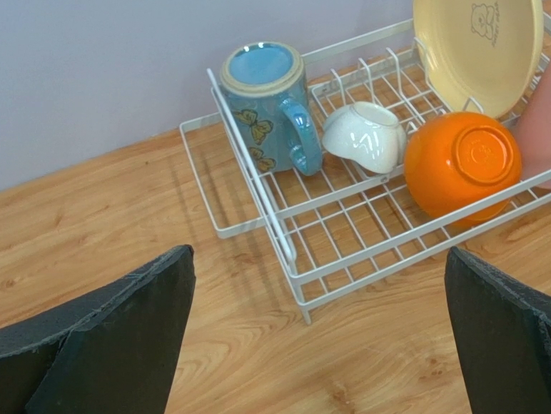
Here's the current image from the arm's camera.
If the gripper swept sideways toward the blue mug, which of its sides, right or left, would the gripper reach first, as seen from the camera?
right

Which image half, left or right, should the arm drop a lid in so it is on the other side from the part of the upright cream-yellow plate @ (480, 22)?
left

